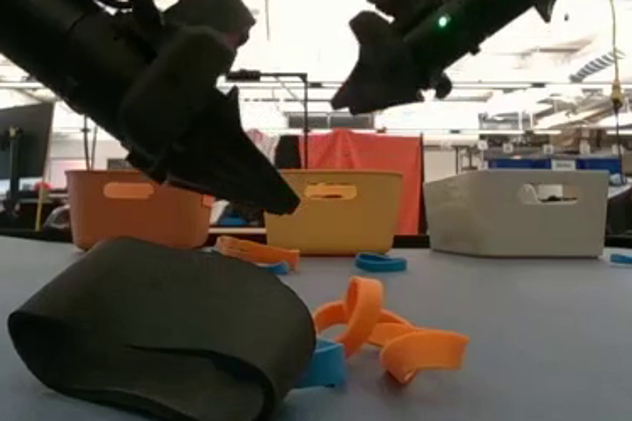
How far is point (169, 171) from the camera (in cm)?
28.0
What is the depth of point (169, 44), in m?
0.242
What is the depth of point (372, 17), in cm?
46.8
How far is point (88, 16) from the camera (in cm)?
30.0
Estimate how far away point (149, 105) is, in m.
0.233
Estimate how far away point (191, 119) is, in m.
0.281
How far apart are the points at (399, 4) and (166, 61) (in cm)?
34.5
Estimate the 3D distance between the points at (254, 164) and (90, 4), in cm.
12.8
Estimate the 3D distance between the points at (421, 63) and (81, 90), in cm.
32.7
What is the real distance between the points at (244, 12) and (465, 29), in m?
0.260
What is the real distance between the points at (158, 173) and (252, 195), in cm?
9.8
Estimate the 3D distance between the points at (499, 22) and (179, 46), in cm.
35.9
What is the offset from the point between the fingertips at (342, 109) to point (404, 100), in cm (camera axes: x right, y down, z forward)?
6.5, -0.8, -0.6
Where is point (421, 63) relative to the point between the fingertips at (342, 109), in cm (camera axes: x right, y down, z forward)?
6.7, -3.6, -6.7
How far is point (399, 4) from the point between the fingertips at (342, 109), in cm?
12.1
